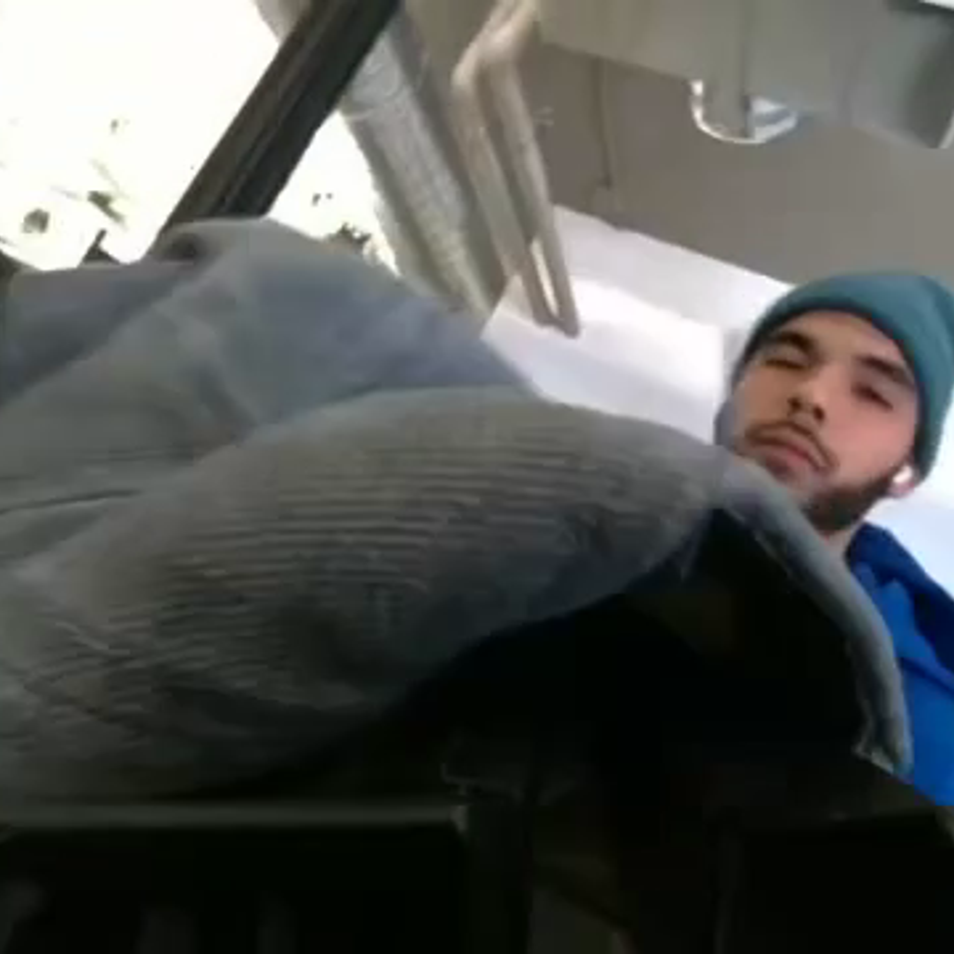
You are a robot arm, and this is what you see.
**Question:** How far the fingers are from the hat at 253,531? Roughly is fine.
**Answer:** about 5 cm

